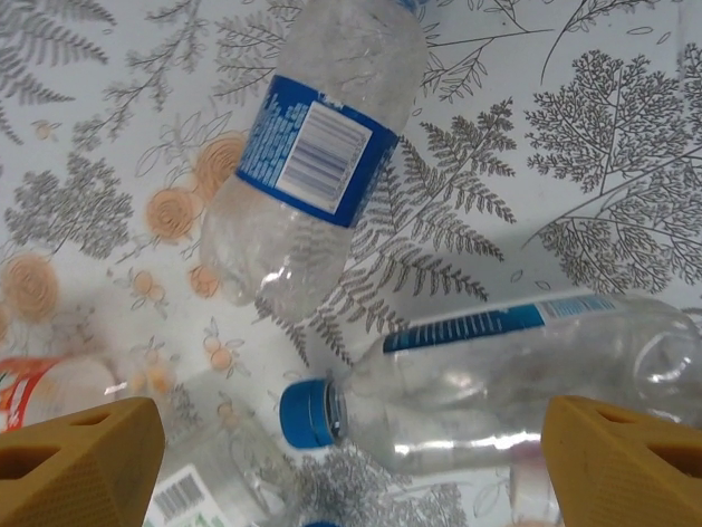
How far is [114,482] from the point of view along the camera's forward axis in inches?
3.05

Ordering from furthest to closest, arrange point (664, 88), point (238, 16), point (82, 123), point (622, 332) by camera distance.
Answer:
point (82, 123)
point (238, 16)
point (664, 88)
point (622, 332)

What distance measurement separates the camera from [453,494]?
0.22 meters

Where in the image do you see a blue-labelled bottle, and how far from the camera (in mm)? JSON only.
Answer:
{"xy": [317, 150], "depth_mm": 156}

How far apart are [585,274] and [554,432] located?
0.410 feet

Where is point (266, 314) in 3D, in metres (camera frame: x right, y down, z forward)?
(-0.044, 0.027, 0.230)

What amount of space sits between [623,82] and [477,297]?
110 millimetres

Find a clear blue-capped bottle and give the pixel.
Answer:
(494, 374)

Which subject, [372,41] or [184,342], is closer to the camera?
[372,41]

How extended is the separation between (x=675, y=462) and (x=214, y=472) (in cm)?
19.1

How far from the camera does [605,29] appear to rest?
0.595 feet

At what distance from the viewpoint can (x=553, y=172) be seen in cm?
19.3

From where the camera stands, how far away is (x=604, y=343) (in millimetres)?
156

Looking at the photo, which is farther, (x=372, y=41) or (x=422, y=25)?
(x=422, y=25)

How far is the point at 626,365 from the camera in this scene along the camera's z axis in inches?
6.18

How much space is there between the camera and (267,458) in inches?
9.08

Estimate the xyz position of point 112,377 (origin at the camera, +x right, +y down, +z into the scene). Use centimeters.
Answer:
(-13.0, 6.2, 23.7)

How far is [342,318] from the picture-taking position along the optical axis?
22.2 cm

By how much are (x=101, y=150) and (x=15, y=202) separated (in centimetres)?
6.7
